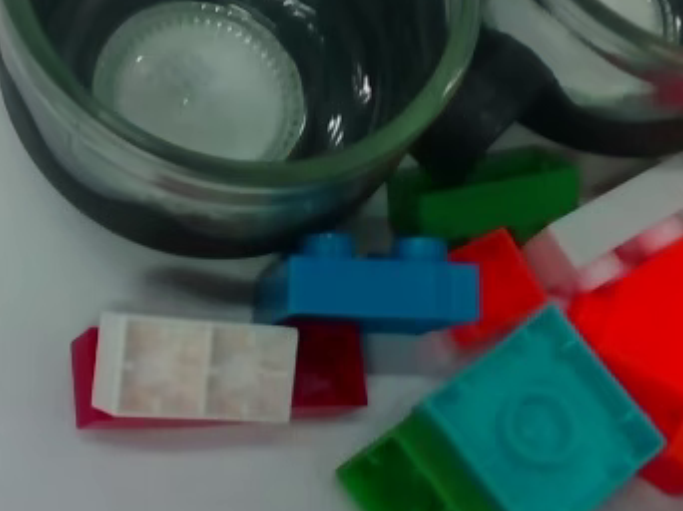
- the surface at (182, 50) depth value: 230 mm
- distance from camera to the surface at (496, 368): 216 mm
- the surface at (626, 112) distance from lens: 215 mm
